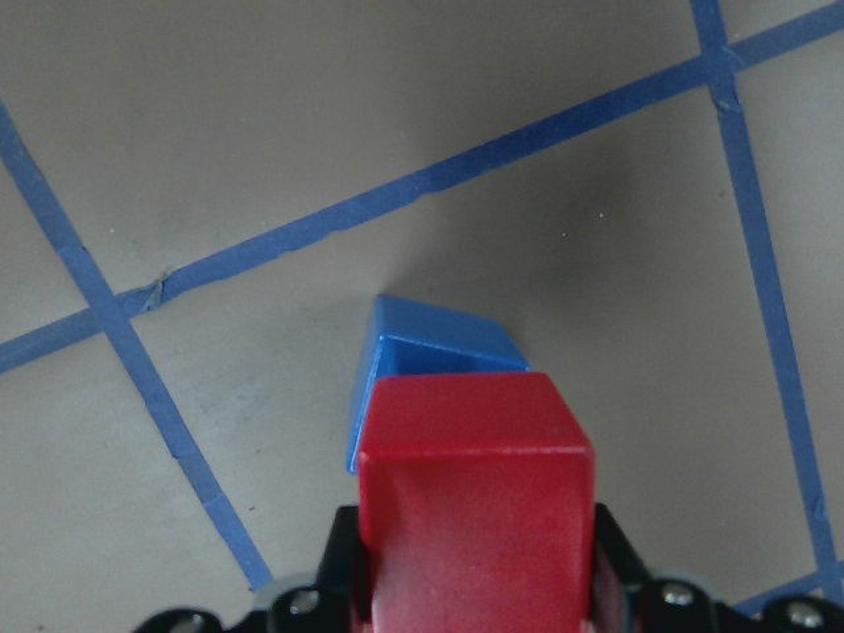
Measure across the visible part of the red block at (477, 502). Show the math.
True size ≈ 4.9 cm
Opposite edges: (360, 502), (592, 502)
Size in pixels = 592 - 360 = 232 px
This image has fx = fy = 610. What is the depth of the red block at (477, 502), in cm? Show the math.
Distance from the camera = focal length · true size / size in pixels = 610 · 4.9 / 232 = 12.9 cm
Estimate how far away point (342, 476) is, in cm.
25.0
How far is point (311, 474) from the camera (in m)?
0.25
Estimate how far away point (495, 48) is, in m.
0.21
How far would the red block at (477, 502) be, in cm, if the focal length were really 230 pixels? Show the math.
Distance from the camera = focal length · true size / size in pixels = 230 · 4.9 / 232 = 4.9 cm
